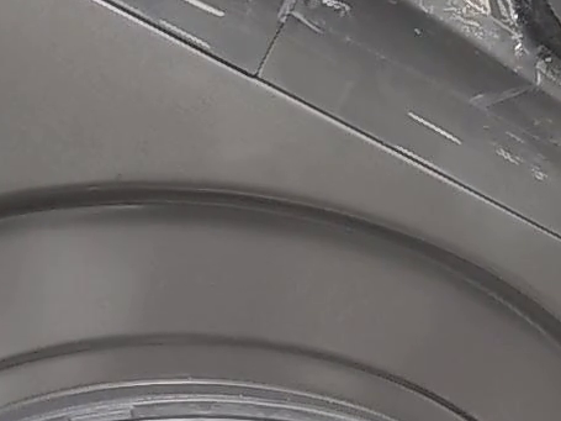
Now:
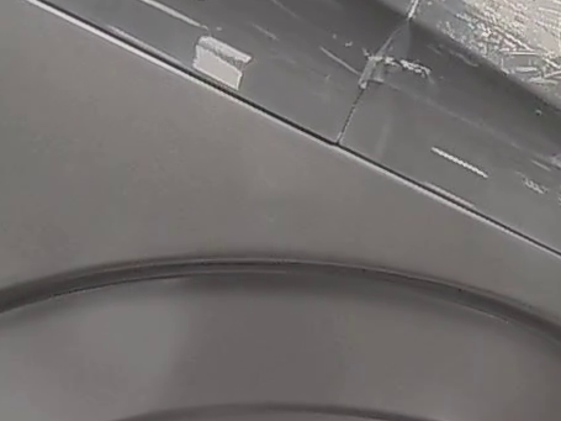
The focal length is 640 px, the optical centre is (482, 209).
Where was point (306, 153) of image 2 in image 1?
[228, 86]
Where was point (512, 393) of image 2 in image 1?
[434, 333]
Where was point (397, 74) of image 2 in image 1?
[316, 10]
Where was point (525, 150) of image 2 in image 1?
[446, 89]
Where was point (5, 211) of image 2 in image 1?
out of view
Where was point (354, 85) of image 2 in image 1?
[274, 20]
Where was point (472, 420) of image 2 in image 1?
[395, 359]
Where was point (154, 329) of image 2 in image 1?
[80, 256]
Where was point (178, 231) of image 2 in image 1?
[103, 159]
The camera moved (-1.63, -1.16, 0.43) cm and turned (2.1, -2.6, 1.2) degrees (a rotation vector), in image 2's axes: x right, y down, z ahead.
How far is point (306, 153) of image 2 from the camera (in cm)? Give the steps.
In image 1: (228, 86)
Lens distortion: too large to triangulate
Estimated depth ~ 17.3 cm
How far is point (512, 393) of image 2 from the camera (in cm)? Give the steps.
In image 1: (434, 333)
Lens distortion: small
Without the rotation = (434, 333) rotated by (-2.1, 2.6, -1.2) degrees = (466, 358)
Disparity in x = 466 - 512 = -46 px
Pixels from centre = 466 - 482 = -16 px
Depth = (focal length * move right - pixels from centre * move ahead) / disparity = (640 * (-1.63) - (-16) * 0.43) / (-46) = (-1043.2 - (-6.88)) / (-46) = -1036.32 / (-46) = 22.5 cm
